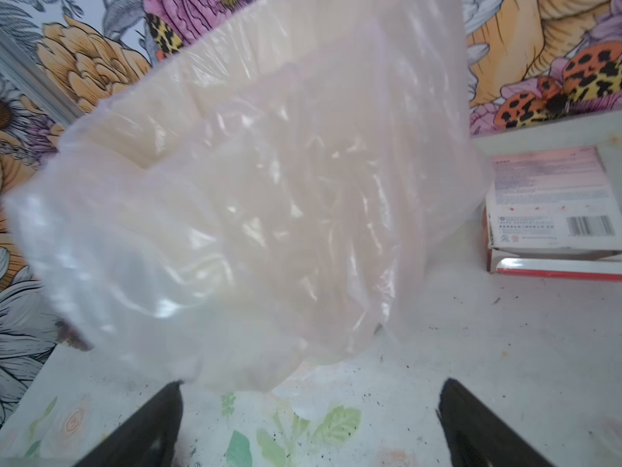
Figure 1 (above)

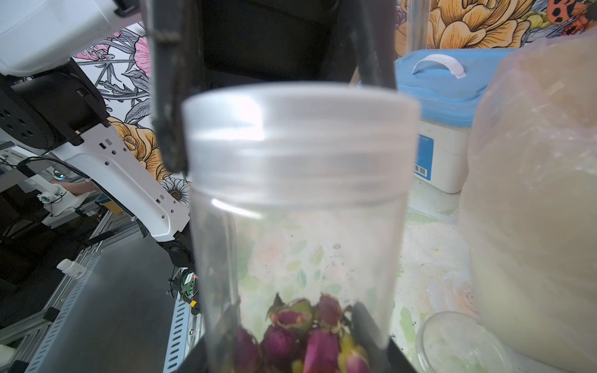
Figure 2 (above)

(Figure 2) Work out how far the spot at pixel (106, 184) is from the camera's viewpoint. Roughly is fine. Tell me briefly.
Approximately 30 cm.
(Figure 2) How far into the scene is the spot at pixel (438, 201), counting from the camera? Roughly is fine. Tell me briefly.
43 cm or so.
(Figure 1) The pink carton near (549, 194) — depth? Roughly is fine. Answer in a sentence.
It's about 27 cm away.
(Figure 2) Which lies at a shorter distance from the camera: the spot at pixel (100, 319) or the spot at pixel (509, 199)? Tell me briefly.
The spot at pixel (509, 199), it seems.
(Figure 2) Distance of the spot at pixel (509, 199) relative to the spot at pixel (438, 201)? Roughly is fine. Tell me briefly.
Roughly 33 cm in a straight line.
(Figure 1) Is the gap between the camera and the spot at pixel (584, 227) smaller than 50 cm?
Yep.
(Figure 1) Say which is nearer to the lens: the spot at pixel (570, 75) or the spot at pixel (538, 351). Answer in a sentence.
It looks like the spot at pixel (538, 351) is nearer.
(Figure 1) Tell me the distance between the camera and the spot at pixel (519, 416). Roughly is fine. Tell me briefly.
Depth: 22 cm.
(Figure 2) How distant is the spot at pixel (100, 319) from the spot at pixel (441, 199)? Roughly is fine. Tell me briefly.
approx 82 cm
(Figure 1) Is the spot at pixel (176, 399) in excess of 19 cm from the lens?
Nope.
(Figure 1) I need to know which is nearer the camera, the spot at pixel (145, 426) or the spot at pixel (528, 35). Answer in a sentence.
I'd say the spot at pixel (145, 426).
